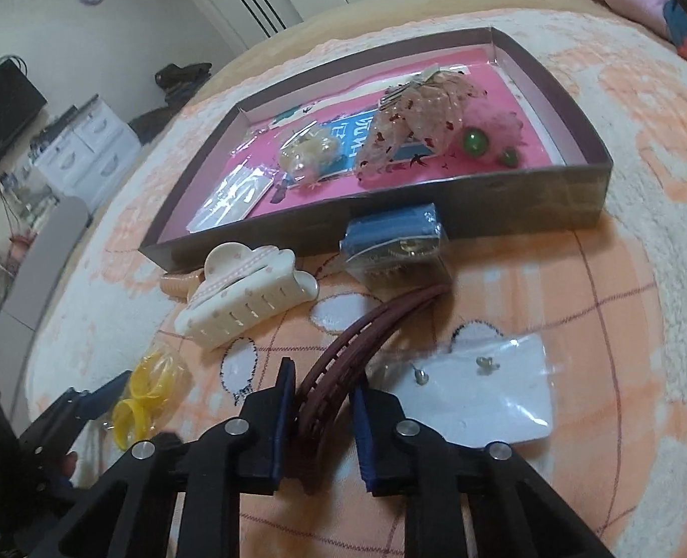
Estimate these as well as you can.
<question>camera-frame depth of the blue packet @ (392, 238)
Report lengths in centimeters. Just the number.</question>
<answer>12.0</answer>
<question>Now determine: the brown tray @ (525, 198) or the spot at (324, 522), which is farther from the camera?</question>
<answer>brown tray @ (525, 198)</answer>
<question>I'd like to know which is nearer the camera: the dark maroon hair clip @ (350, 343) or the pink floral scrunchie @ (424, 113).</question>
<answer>dark maroon hair clip</answer>
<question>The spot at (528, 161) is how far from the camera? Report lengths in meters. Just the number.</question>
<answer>0.144</answer>
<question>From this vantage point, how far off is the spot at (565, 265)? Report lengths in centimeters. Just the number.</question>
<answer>10.8</answer>
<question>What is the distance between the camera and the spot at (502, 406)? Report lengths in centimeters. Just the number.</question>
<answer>8.0</answer>
